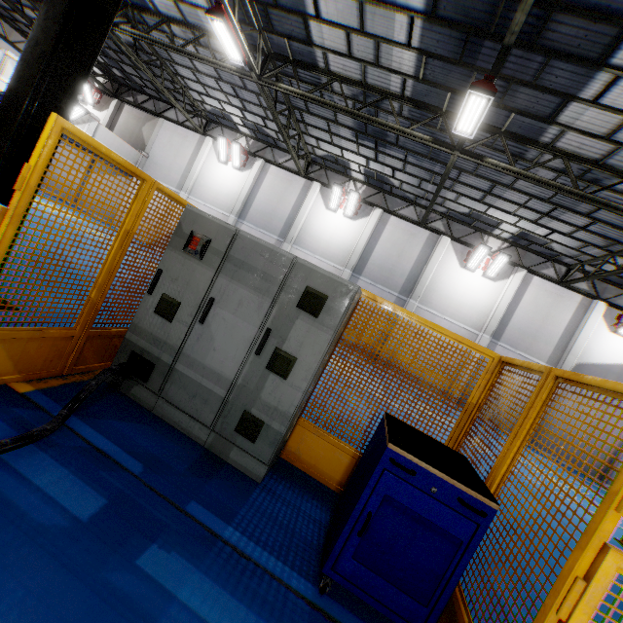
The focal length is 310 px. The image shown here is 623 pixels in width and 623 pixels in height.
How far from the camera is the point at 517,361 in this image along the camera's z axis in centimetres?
295

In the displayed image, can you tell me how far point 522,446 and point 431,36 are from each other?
9931 millimetres

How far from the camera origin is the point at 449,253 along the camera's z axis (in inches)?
671

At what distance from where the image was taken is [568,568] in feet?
4.92

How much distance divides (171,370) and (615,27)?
9.99 m

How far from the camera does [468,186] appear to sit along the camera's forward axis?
528 inches

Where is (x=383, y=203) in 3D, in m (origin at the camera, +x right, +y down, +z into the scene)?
(4.11, -6.18, 17.91)

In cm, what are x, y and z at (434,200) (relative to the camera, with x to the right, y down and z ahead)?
(537, -486, 1359)

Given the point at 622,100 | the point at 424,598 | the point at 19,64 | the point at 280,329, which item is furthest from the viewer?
the point at 622,100

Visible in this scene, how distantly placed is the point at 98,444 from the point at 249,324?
5.30 feet

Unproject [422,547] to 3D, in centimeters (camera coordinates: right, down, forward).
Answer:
(77, 164, 216)

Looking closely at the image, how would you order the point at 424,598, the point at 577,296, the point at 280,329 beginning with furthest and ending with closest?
the point at 577,296, the point at 280,329, the point at 424,598

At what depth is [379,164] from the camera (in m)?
15.5

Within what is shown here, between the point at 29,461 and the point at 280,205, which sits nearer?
the point at 29,461

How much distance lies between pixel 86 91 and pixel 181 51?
14936 mm

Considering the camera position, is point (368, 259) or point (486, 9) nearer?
point (486, 9)

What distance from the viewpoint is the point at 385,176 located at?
16.3 meters

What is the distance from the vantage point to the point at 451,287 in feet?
55.6

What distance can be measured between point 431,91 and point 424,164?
4.13 m

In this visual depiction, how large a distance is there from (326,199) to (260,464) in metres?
17.5

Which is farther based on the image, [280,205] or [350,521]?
[280,205]

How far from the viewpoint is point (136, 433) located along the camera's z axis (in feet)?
9.70

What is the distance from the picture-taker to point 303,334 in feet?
10.1
